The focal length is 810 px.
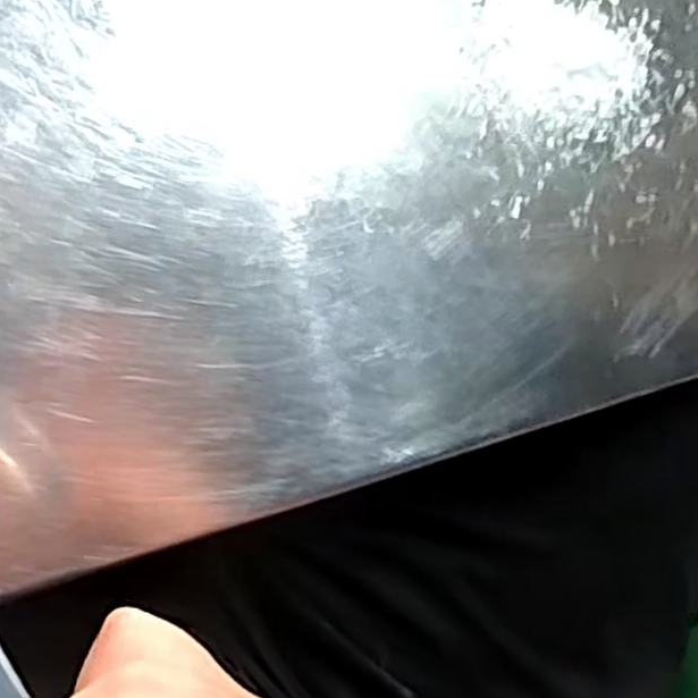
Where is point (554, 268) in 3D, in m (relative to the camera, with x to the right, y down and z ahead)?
(0.070, -0.031, 0.296)

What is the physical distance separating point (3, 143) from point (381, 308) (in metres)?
0.14

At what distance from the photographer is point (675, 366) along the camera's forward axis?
0.32 metres

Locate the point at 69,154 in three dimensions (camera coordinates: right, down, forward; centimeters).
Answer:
(-8.9, -6.2, 24.2)

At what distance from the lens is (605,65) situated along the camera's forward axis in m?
0.29

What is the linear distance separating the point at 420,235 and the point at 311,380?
6.2 cm

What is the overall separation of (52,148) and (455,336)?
15.0 cm

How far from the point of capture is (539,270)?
0.966ft

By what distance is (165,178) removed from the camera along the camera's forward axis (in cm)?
25.3

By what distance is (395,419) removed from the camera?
29.0 centimetres

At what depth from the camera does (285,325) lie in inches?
10.76

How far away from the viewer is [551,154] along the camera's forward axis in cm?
29.1

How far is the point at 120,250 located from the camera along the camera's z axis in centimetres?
25.2

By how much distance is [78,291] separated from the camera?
249 mm

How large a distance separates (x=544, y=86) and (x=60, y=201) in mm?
169

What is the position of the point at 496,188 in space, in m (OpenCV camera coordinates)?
(0.050, -0.058, 0.286)
